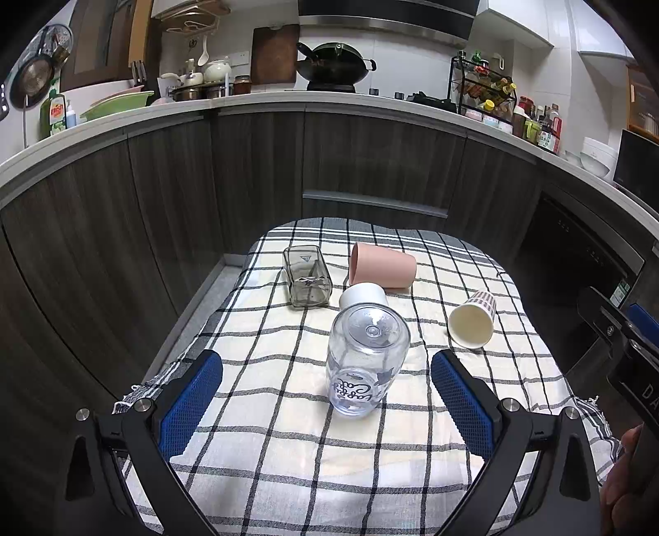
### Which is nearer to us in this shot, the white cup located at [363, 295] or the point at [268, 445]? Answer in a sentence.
The point at [268, 445] is closer.

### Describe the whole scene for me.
This is a kitchen seen through a wide-angle lens, with dark wood-grain cabinets and a pale counter holding a black wok, bottles and bowls. In front is a surface covered with a checked cloth, on which lie a clear bottle, a pink cup, a patterned paper cup and a square glass. Two black gripper fingers with blue pads reach in from the bottom of the view.

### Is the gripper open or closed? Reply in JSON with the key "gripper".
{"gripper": "open"}

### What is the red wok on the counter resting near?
The wok is black, not red.

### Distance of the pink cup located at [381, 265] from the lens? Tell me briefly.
Looks like 15.5 inches.

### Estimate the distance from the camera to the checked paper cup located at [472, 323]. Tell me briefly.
About 12.6 inches.

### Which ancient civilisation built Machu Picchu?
Machu Picchu was built by the Inca.

